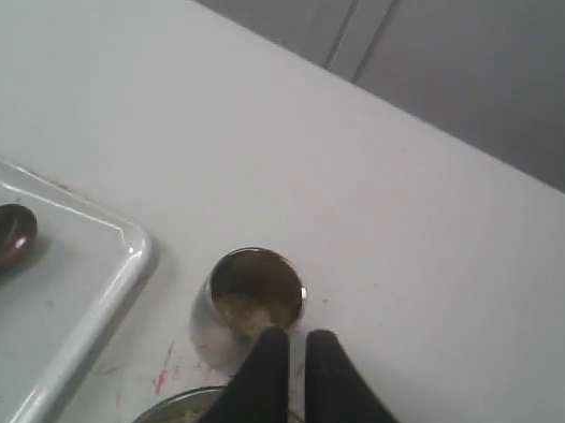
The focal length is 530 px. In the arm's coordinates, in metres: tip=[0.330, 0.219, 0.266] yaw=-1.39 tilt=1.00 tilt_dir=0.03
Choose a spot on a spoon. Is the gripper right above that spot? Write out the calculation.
Spoon: at (0, 241)
Where the gripper would land: below the picture
Offset right in the picture ≈ -0.154 m
Offset up in the picture ≈ 0.164 m
Picture right, in the arm's axes = (cos(yaw), sin(yaw)) = (cos(-1.39), sin(-1.39)) = (0.180, -0.984)
Picture up, in the arm's axes = (-sin(yaw), cos(yaw)) = (0.984, 0.180)
Move = offset right · picture right + offset up · picture up = -0.154 · (0.180, -0.984) + 0.164 · (0.984, 0.180) = (0.134, 0.181) m
Goal = tip + move = (0.330, 0.219) + (0.134, 0.181) = (0.464, 0.400) m
Distance to move = √(0.134² + 0.181²) = 0.225 m
Lined up (within 0.02 m)? 0.225 ≥ 0.02, so no
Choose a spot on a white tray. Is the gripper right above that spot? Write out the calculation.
White tray: at (31, 327)
Where the gripper would land: below the picture
Offset right in the picture ≈ -0.123 m
Offset up in the picture ≈ 0.112 m
Picture right, in the arm's axes = (cos(yaw), sin(yaw)) = (cos(-1.39), sin(-1.39)) = (0.180, -0.984)
Picture up, in the arm's axes = (-sin(yaw), cos(yaw)) = (0.984, 0.180)
Move = offset right · picture right + offset up · picture up = -0.123 · (0.180, -0.984) + 0.112 · (0.984, 0.180) = (0.088, 0.141) m
Goal = tip + move = (0.330, 0.219) + (0.088, 0.141) = (0.418, 0.360) m
Distance to move = √(0.088² + 0.141²) = 0.166 m
Lined up (within 0.02 m)? 0.166 ≥ 0.02, so no
